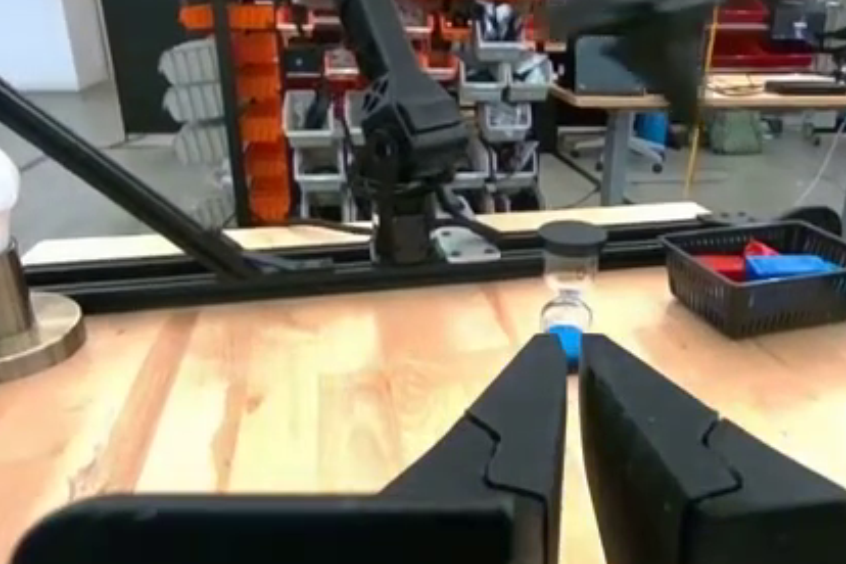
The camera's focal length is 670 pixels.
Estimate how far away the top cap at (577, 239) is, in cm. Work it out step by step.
Actual size ~ 4.2 cm
Edge pixels: (542, 239), (605, 239)
Apparent size = 605 - 542 = 63 px
Depth = focal length * actual size / apparent size = 670 * 4.2 / 63 = 44.7 cm
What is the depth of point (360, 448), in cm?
38.1
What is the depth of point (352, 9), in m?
0.540
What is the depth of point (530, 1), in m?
2.061
